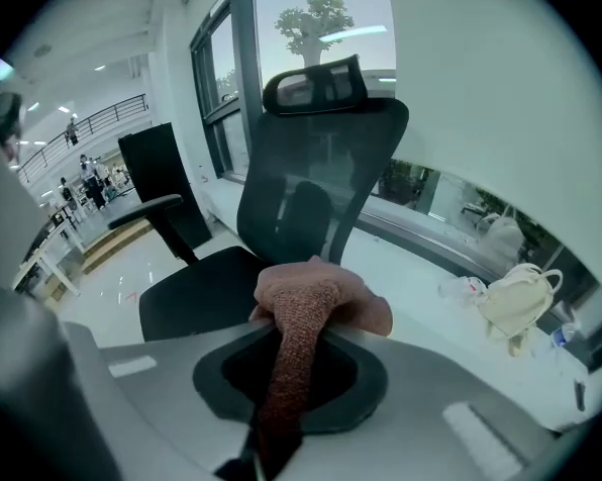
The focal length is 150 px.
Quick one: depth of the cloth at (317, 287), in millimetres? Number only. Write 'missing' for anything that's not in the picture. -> 95
